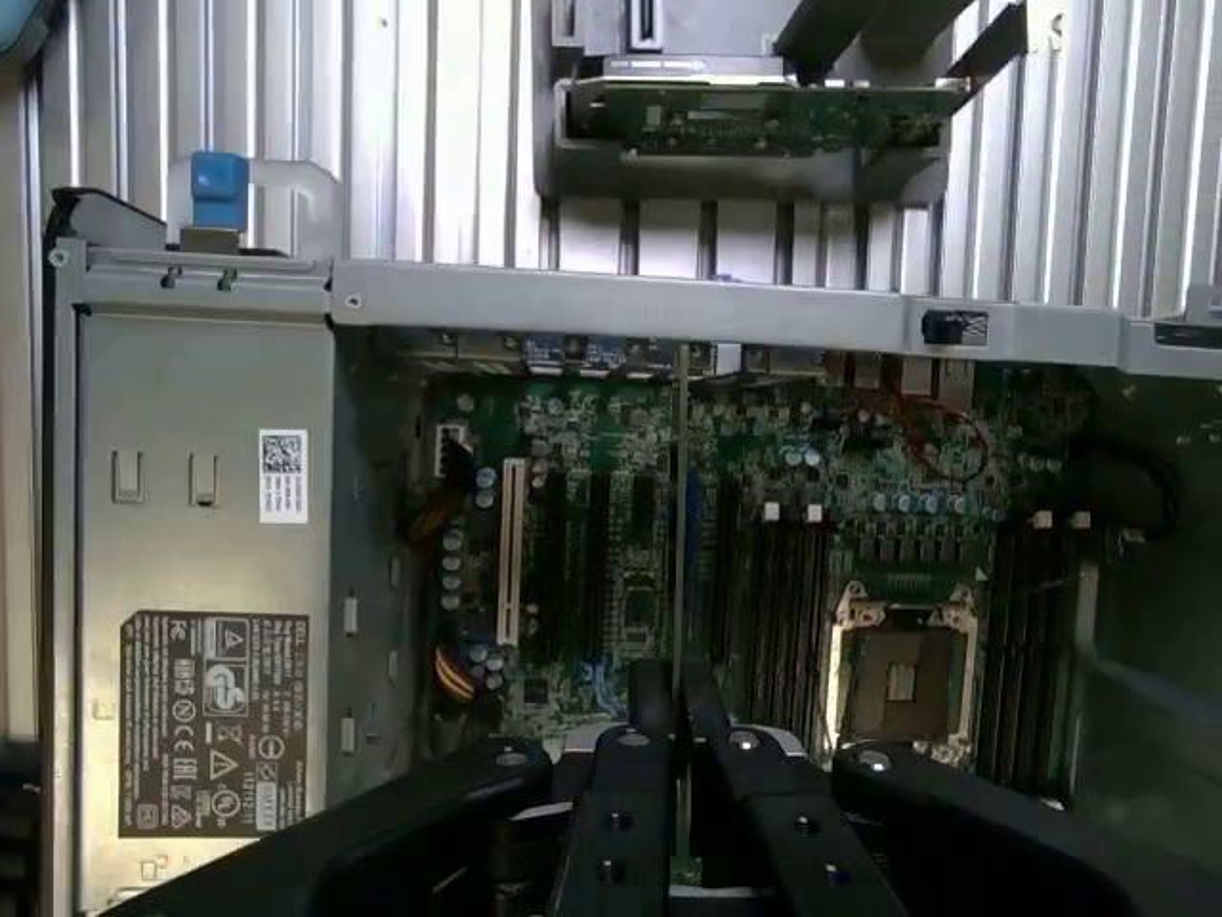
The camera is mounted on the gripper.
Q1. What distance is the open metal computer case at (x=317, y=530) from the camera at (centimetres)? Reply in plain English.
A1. It's 21 centimeters away.

